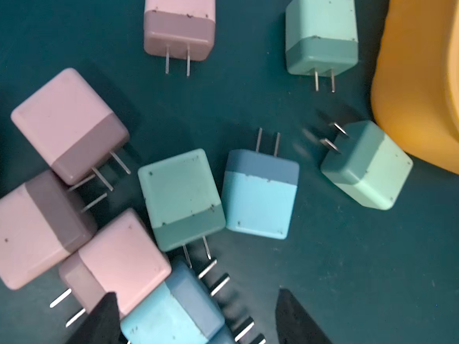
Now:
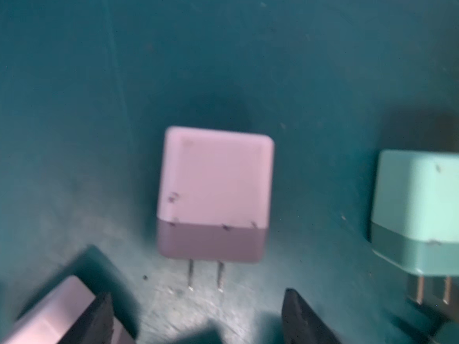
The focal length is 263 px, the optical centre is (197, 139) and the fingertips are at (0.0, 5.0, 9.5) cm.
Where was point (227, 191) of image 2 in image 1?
out of view
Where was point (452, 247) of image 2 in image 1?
[327, 41]
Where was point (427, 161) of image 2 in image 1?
out of view
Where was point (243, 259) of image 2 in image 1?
[202, 40]
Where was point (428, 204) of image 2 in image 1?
[309, 15]
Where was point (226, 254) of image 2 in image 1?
[190, 35]
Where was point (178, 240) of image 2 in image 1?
[158, 23]
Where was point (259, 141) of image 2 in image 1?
out of view
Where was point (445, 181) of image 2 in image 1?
[317, 1]
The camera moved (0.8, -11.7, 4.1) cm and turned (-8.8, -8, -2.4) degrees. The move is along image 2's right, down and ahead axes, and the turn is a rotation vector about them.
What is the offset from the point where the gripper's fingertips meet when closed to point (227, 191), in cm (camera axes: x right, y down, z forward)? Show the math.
Same point in image 1: out of view, so can't triangulate
Depth ≈ 9.6 cm
Right of the camera = (x − centre x) × depth ÷ focal length = (227 − 197) × 9.6 ÷ 263 = 1.1 cm
Down from the camera = (y − centre y) × depth ÷ focal length = (191 − 139) × 9.6 ÷ 263 = 1.9 cm
Offset = (right, down, depth) − fingertips = (1.1, 1.9, 9.6) − (0.0, 5.0, 9.5) = (1.1, -3.1, 0.1) cm
Between the fingers? no
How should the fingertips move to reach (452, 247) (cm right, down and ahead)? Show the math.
Same point in image 1: (327, 41)
Lens distortion: small
Without the rotation = (327, 41) rotated by (8.8, 8, 2.4) degrees = (395, -12)
Parallax in y = -12 − 247 = -259 px
Pixels from centre = -12 − 139 = -151 px
Depth = (focal length × move down − pixels from centre × move ahead) ÷ parallax = (263 × (-11.7) − (-151) × 4.1) ÷ (-259) = (-3077.1 − (-619.1)) ÷ (-259) = -2458 ÷ (-259) = 9.5 cm
Right of the camera ≈ 9.3 cm
Down from the camera ≈ 3.7 cm
Offset = (right, down, depth) − fingertips = (9.3, 3.7, 9.5) − (0.0, 5.0, 9.5) = (9.3, -1.3, 0.0) cm
Between the fingers? no
